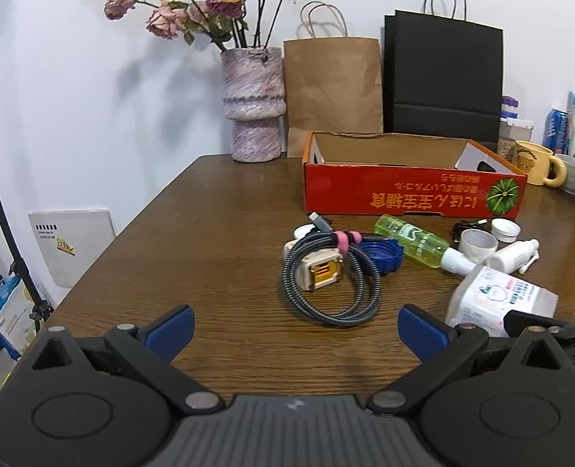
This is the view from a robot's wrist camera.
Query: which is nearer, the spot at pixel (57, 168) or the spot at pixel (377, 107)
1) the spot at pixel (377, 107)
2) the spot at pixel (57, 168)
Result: 1
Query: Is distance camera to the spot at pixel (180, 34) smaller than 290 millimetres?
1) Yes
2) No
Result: 2
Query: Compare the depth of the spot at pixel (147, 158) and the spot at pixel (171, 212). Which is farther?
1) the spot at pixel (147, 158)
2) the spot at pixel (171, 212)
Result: 1
